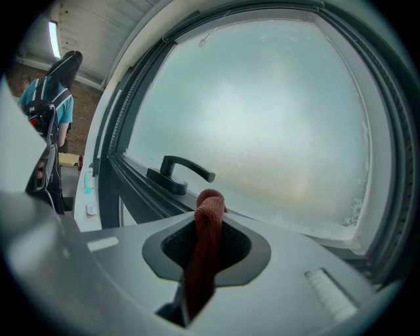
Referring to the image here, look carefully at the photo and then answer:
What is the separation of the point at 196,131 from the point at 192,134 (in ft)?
0.038

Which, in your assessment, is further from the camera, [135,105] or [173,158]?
[135,105]

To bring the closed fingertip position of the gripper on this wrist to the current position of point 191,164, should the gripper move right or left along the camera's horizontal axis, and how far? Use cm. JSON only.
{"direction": "left", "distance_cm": 2.0}

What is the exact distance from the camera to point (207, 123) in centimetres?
19.6

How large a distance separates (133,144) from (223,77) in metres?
0.426

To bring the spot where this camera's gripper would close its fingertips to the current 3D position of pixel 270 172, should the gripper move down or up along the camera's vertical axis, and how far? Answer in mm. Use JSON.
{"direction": "up", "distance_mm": 42}

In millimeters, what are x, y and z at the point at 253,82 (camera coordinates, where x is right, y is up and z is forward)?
(88, 167, 158)

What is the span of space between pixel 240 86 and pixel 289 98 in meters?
0.100

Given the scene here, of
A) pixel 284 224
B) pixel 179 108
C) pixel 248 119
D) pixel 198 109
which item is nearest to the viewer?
pixel 284 224

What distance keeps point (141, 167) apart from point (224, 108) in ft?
0.955

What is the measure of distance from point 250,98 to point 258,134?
0.077 metres

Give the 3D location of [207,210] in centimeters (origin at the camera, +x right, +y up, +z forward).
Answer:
(-0.2, -3.9, 8.0)

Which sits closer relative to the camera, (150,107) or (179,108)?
(179,108)

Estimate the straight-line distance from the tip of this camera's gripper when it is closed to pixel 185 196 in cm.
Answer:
7.2

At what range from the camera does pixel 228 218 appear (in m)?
0.080

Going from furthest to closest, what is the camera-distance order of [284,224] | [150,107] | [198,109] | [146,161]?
[150,107], [146,161], [198,109], [284,224]

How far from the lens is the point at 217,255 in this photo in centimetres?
7.6

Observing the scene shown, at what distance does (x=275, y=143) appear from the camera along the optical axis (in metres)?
0.136

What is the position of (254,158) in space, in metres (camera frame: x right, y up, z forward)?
(0.069, 0.012, 0.150)

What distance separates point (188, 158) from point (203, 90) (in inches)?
6.78

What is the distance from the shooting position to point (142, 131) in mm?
337

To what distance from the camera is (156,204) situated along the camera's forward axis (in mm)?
141

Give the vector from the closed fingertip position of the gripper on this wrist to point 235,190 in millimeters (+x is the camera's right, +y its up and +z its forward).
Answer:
(48, 11, 51)

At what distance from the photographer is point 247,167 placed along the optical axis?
6.04 inches

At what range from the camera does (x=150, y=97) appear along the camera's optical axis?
1.178 ft

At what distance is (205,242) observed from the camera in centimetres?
7.8
